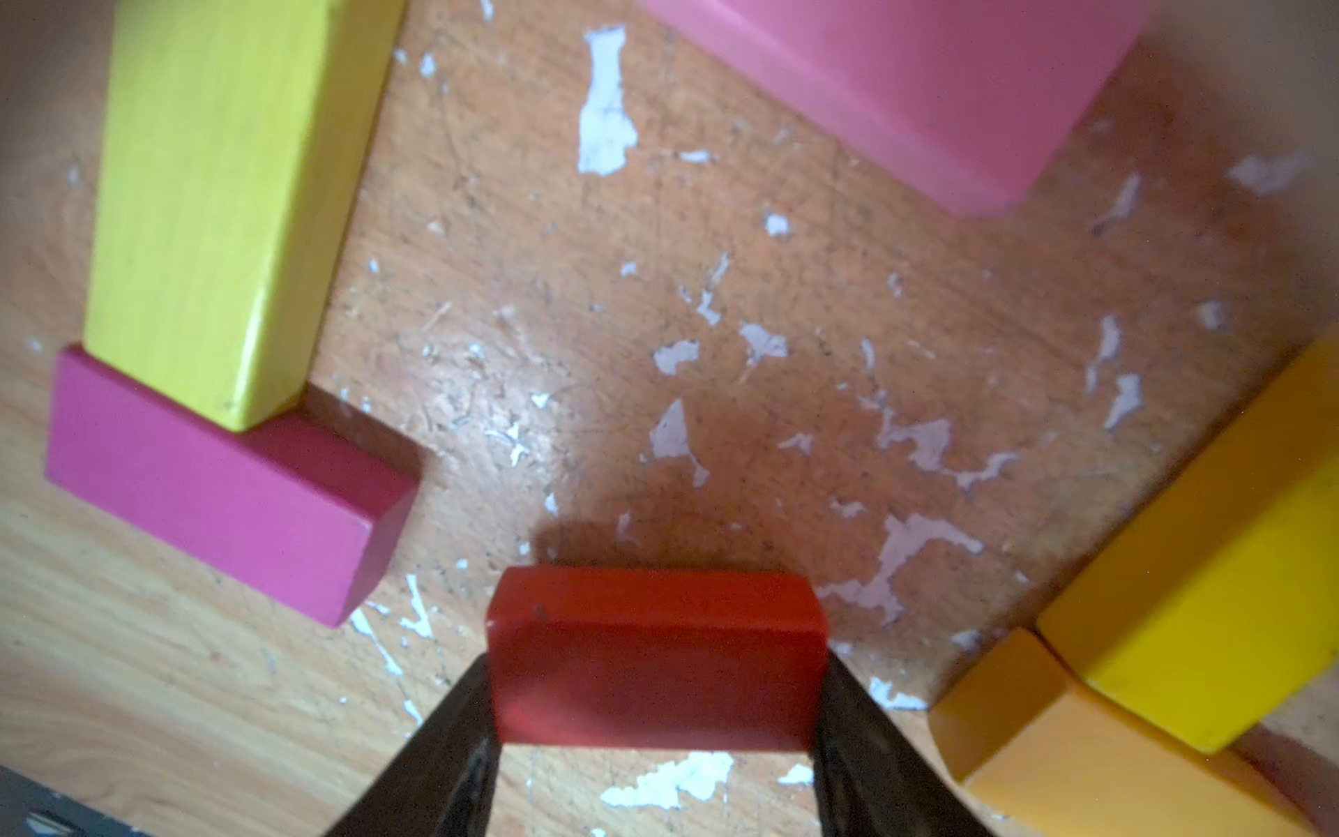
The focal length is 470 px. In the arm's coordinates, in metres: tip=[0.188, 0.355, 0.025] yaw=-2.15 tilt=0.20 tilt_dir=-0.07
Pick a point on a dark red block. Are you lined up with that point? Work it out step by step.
Dark red block: pixel (655, 655)
Going straight down, the gripper lands at: (658, 676)
Error right in the image ≈ 0.000 m
Error up in the image ≈ 0.013 m
Image right, in the arm's axes = (cos(yaw), sin(yaw)) = (cos(-2.15), sin(-2.15)) = (-0.547, -0.837)
Image up, in the arm's axes = (-sin(yaw), cos(yaw)) = (0.837, -0.547)
Move = error right · image right + error up · image up = 0.000 · (-0.547, -0.837) + 0.013 · (0.837, -0.547) = (0.011, -0.007) m
Goal = tip + move = (0.188, 0.355) + (0.011, -0.007) = (0.199, 0.348) m
Distance to move = √(0.011² + (-0.007)²) = 0.013 m
Lined up (within 0.02 m)? 0.013 < 0.02, so yes
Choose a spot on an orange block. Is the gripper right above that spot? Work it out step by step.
Orange block: pixel (1073, 755)
Going straight down, the gripper lands at: (658, 676)
Error right in the image ≈ 0.077 m
Error up in the image ≈ -0.006 m
Image right, in the arm's axes = (cos(yaw), sin(yaw)) = (cos(-2.15), sin(-2.15)) = (-0.547, -0.837)
Image up, in the arm's axes = (-sin(yaw), cos(yaw)) = (0.837, -0.547)
Move = error right · image right + error up · image up = 0.077 · (-0.547, -0.837) + (-0.006) · (0.837, -0.547) = (-0.047, -0.061) m
Goal = tip + move = (0.188, 0.355) + (-0.047, -0.061) = (0.141, 0.294) m
Distance to move = √((-0.047)² + (-0.061)²) = 0.077 m
Lined up (within 0.02 m)? 0.077 ≥ 0.02, so no
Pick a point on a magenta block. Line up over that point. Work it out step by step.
Magenta block: pixel (216, 494)
Going straight down, the gripper lands at: (658, 676)
Error right in the image ≈ -0.081 m
Error up in the image ≈ 0.036 m
Image right, in the arm's axes = (cos(yaw), sin(yaw)) = (cos(-2.15), sin(-2.15)) = (-0.547, -0.837)
Image up, in the arm's axes = (-sin(yaw), cos(yaw)) = (0.837, -0.547)
Move = error right · image right + error up · image up = -0.081 · (-0.547, -0.837) + 0.036 · (0.837, -0.547) = (0.074, 0.048) m
Goal = tip + move = (0.188, 0.355) + (0.074, 0.048) = (0.262, 0.403) m
Distance to move = √(0.074² + 0.048²) = 0.088 m
Lined up before the move (within 0.02 m)? 0.088 ≥ 0.02, so no
